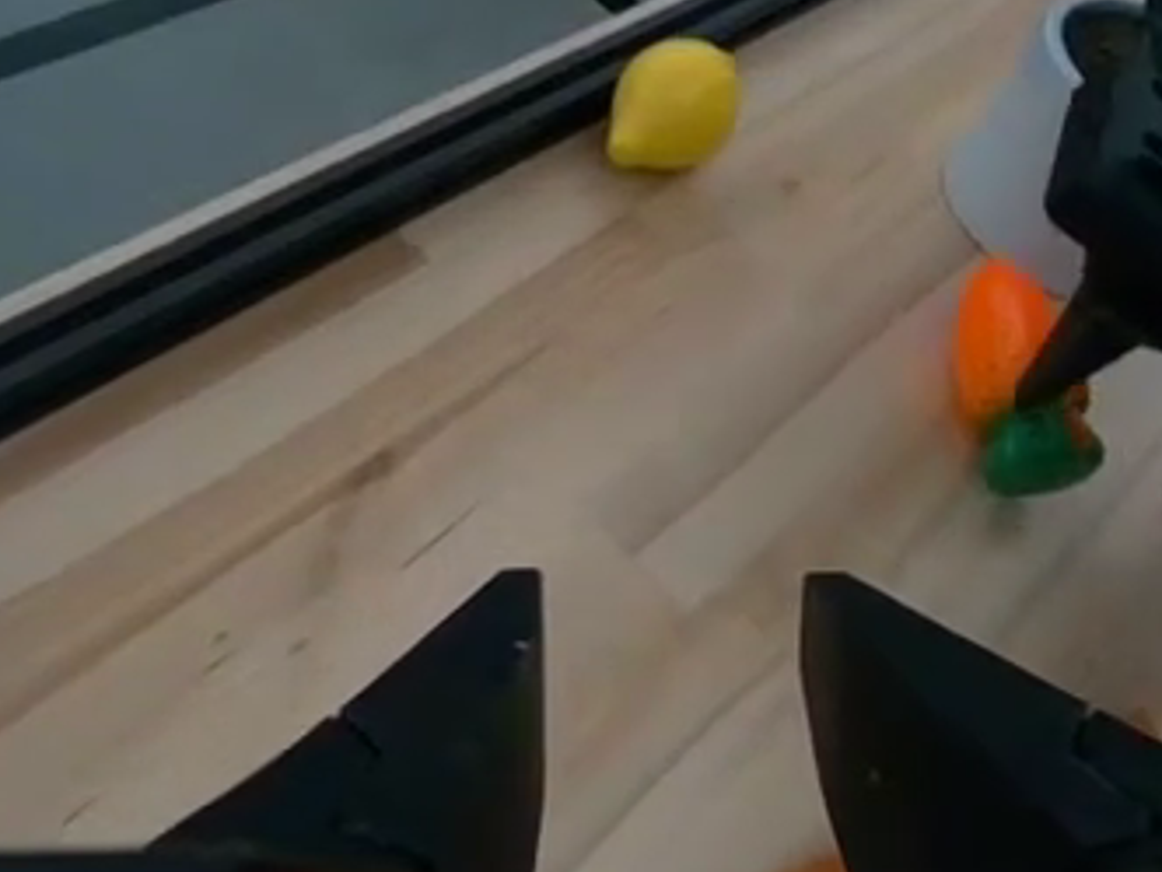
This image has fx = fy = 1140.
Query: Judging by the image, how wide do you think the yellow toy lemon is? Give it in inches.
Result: 1.7
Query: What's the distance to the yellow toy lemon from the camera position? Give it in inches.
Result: 15.7
